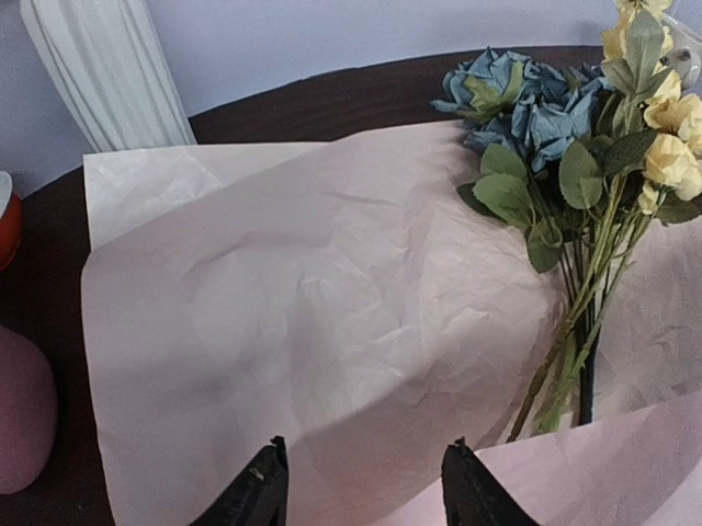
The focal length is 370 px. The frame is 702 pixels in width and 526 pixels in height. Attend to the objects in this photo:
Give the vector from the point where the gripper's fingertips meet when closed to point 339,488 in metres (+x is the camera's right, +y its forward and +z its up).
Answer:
(-0.013, 0.090, -0.068)

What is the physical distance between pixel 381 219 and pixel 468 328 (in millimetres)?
101

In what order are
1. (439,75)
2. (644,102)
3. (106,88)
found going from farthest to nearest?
(439,75) → (644,102) → (106,88)

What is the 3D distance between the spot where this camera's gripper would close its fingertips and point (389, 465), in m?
0.114

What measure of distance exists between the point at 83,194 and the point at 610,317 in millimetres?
474

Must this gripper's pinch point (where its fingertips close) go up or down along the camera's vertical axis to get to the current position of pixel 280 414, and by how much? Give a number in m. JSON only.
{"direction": "down", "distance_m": 0.030}

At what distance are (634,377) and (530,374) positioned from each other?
0.088 metres

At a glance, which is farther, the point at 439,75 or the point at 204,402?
the point at 439,75

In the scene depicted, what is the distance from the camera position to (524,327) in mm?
233

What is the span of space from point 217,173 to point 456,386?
0.774 feet

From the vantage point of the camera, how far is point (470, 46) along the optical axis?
43.0cm

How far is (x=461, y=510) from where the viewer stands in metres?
0.074

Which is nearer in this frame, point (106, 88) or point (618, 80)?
point (106, 88)

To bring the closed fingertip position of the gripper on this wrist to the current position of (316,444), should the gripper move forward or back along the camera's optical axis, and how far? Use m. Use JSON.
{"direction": "forward", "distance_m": 0.102}

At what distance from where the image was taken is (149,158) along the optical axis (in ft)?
0.735

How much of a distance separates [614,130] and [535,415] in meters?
0.220

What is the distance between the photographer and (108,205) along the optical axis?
0.689 ft

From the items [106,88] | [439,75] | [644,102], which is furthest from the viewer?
[439,75]

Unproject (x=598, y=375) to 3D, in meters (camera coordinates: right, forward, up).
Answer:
(0.163, 0.211, -0.070)

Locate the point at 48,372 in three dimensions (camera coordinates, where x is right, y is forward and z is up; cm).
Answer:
(-22.1, 19.0, -7.0)

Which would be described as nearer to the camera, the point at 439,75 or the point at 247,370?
the point at 247,370

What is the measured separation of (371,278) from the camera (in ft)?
0.809

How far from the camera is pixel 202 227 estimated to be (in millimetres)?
256

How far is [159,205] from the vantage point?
0.247 m

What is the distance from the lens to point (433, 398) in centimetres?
21.0

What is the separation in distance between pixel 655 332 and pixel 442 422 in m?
0.193

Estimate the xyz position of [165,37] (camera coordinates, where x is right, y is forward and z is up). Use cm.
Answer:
(-18.6, 26.5, 22.3)
